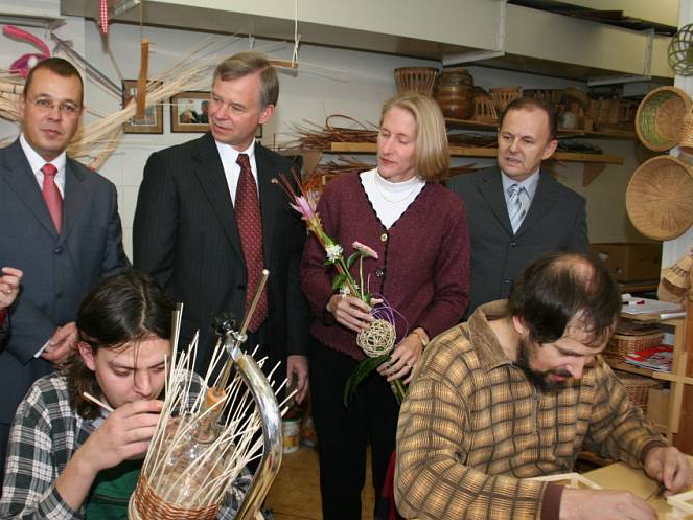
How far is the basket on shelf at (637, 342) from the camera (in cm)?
362.3
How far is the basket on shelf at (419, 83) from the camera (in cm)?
479.3
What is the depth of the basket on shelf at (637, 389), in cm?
351.4
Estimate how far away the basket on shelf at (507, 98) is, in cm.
512.9
